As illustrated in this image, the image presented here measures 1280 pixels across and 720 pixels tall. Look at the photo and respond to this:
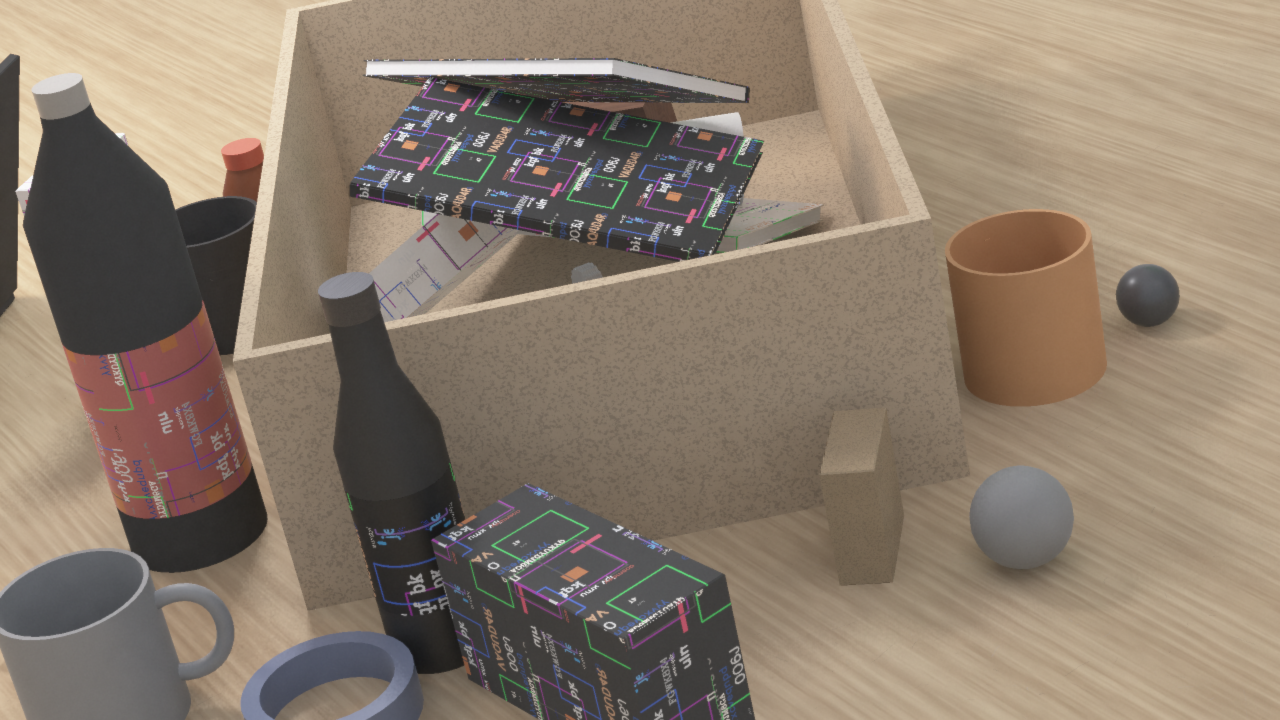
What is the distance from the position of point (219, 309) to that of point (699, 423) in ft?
1.599

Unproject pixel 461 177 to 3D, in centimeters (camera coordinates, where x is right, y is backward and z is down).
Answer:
(-11.4, -163.9, -11.6)

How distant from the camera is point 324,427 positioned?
1467mm

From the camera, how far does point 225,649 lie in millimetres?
1439

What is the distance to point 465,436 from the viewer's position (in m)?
1.476

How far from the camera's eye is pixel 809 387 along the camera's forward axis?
58.19 inches

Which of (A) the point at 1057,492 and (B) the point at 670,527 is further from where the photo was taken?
(B) the point at 670,527

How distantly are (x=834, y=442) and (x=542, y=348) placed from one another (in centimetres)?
17.4

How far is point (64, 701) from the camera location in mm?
1397

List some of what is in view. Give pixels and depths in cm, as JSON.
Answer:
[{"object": "book", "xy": [566, 79], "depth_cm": 169.8}, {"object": "bottle", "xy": [138, 340], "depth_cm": 151.7}]

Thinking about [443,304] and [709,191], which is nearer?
[709,191]

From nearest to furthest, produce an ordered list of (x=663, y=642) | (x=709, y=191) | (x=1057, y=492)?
1. (x=663, y=642)
2. (x=1057, y=492)
3. (x=709, y=191)

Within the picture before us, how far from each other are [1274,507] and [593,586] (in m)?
0.394

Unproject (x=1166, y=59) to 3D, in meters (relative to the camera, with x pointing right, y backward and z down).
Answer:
(0.410, -2.000, -0.234)

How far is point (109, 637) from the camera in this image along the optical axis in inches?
54.65

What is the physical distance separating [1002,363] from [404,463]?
0.398 m

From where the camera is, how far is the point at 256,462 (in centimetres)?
169.9

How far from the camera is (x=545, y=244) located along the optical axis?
6.265ft
